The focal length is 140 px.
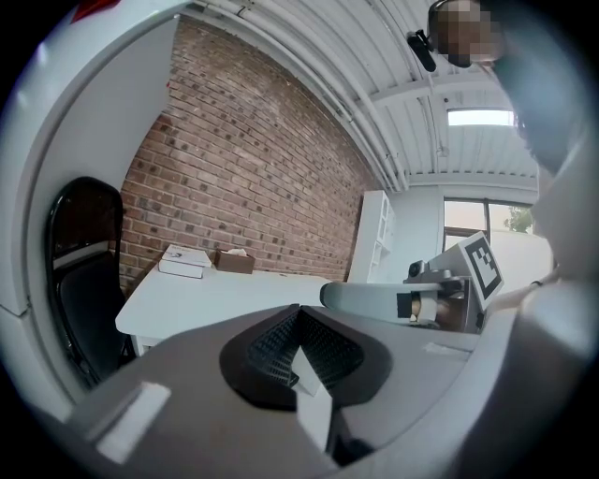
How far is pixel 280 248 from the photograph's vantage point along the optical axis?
1067 mm

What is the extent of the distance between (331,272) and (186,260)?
141.3 centimetres

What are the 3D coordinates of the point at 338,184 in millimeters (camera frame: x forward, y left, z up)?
(1490, -430, 588)

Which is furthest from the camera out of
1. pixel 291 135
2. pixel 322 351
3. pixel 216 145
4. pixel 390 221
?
pixel 390 221

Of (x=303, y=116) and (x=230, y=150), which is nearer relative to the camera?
(x=230, y=150)

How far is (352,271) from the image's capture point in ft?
5.478

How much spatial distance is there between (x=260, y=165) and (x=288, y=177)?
24.4cm

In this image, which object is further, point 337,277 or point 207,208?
point 337,277

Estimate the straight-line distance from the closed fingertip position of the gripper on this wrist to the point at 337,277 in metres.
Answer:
1.682

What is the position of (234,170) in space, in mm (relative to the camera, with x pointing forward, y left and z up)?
(776, 400, 411)

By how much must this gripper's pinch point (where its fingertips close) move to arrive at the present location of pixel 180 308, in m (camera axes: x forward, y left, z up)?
(0.155, 0.302, -0.122)

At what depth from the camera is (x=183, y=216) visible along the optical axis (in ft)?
2.048

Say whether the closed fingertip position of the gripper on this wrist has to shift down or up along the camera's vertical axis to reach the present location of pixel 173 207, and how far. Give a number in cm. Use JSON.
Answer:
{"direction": "up", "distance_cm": 21.1}

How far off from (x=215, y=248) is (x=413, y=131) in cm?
286.5

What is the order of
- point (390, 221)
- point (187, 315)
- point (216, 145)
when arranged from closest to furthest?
1. point (187, 315)
2. point (216, 145)
3. point (390, 221)

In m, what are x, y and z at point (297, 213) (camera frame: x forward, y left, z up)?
(1.142, 0.020, 0.194)

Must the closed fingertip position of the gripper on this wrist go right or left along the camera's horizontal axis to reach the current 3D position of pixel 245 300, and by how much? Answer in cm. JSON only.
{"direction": "left", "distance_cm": 19.6}

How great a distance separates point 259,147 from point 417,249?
2.895m

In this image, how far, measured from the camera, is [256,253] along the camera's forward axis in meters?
0.939

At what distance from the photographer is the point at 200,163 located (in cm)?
64.1

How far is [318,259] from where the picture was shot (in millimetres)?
1389

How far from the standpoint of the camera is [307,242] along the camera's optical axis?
1.258m

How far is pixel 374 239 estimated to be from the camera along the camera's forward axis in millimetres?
1589

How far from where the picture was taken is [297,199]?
112.7 cm

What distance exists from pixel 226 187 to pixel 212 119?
45.2 cm

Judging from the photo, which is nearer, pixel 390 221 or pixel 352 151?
pixel 352 151

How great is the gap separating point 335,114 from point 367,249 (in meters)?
1.711
